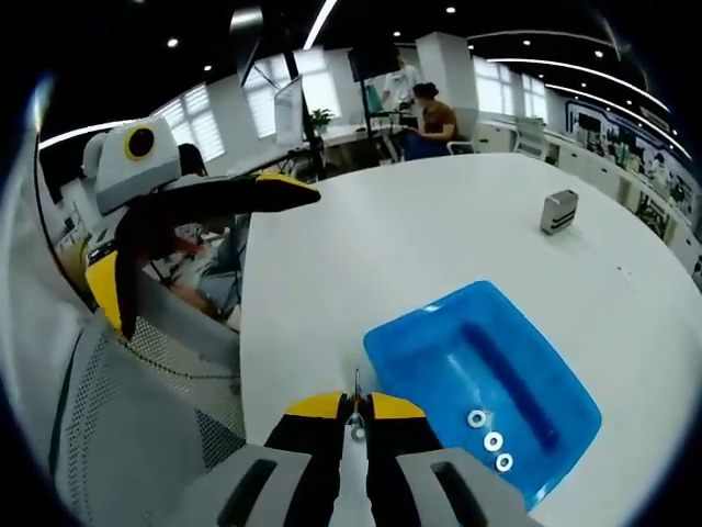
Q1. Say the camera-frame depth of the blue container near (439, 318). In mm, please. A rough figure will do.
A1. The camera sees the blue container near (439, 318) at a depth of 178 millimetres.

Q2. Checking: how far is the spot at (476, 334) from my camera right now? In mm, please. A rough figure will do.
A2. From the lens, the spot at (476, 334) is about 190 millimetres away.

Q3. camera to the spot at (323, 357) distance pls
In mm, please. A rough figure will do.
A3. The camera sees the spot at (323, 357) at a depth of 213 millimetres.

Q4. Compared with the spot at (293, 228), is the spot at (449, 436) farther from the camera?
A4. no

